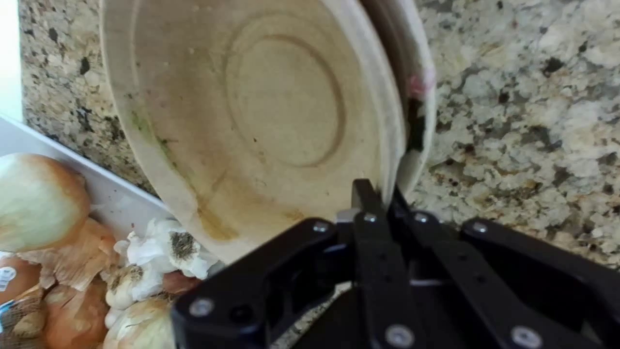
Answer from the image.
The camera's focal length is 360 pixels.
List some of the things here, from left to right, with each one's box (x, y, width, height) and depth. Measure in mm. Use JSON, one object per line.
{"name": "onion", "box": [0, 154, 90, 98], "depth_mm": 305}
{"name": "white tray", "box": [0, 117, 172, 122], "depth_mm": 350}
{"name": "onion", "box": [0, 256, 41, 48], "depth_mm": 385}
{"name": "onion", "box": [18, 218, 100, 73], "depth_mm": 375}
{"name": "onion", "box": [44, 278, 64, 71], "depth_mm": 378}
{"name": "garlic bulb", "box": [105, 308, 18, 21], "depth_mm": 382}
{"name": "garlic bulb", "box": [106, 264, 57, 46], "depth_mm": 349}
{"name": "garlic bulb", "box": [115, 219, 103, 60], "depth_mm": 308}
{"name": "onion", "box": [162, 270, 39, 25], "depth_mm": 341}

